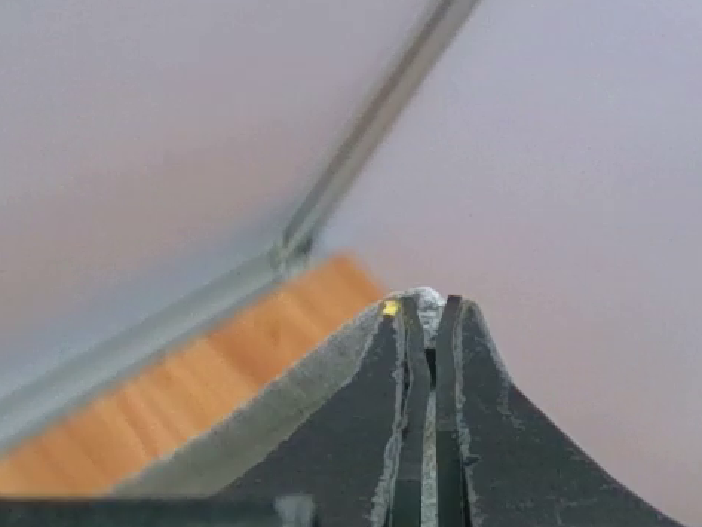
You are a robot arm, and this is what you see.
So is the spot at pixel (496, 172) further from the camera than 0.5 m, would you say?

Yep

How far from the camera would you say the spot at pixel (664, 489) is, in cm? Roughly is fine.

89 cm

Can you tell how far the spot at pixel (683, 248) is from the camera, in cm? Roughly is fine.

79 cm

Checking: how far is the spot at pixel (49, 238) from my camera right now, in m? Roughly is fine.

0.63 m

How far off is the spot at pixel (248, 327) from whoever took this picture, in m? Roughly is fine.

0.90 m

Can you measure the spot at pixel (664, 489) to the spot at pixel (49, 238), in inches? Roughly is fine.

23 in

